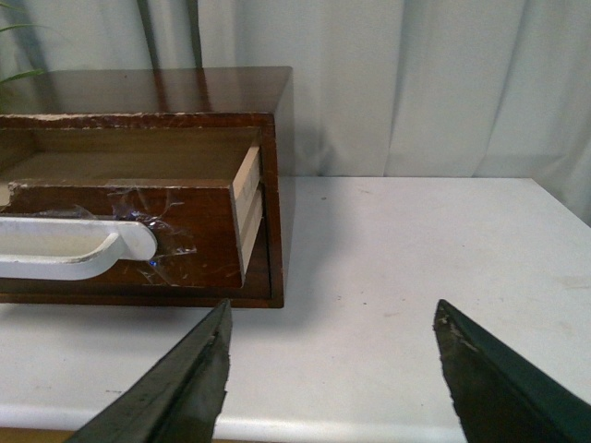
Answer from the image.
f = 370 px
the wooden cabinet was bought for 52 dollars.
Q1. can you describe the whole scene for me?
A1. a dark brown wooden cabinet sits on the left side of a white table, with its drawer pulled open and a chunky white handle on the front. pale curtains hang behind the table, and a bit of green plant pokes in at the left edge. two black gripper fingers reach in from the bottom.

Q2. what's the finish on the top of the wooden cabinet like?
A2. dark, smooth and glossy

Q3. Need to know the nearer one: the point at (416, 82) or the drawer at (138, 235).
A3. The drawer

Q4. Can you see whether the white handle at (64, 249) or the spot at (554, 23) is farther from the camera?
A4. The spot at (554, 23)

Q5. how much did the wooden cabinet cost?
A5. 52 dollars

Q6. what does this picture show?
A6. a gripper's view of a dark wooden cabinet with an open drawer, sitting on a white table in front of pale curtains.

